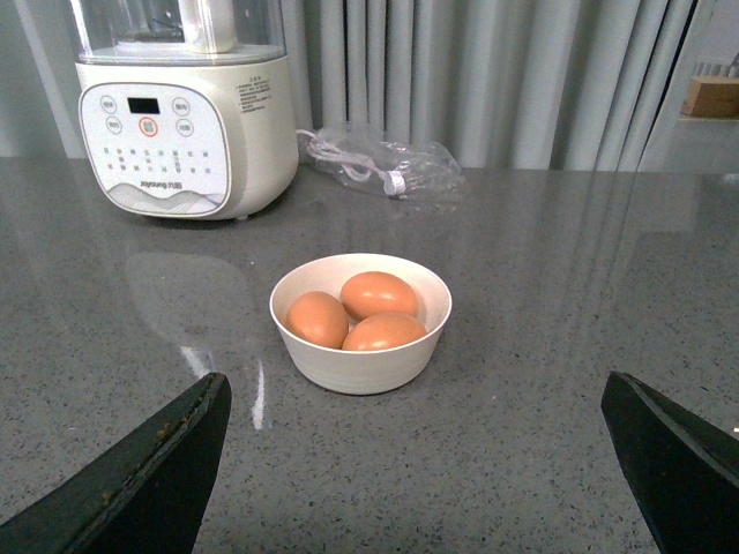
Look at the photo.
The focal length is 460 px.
Query: Is the bowl located at column 360, row 364 located on the left relative to the gripper in this image?
Result: Yes.
Query: After a 9.1 inches push forward along its pointing axis, is the end effector still shy of the bowl located at column 360, row 364?
Result: No.
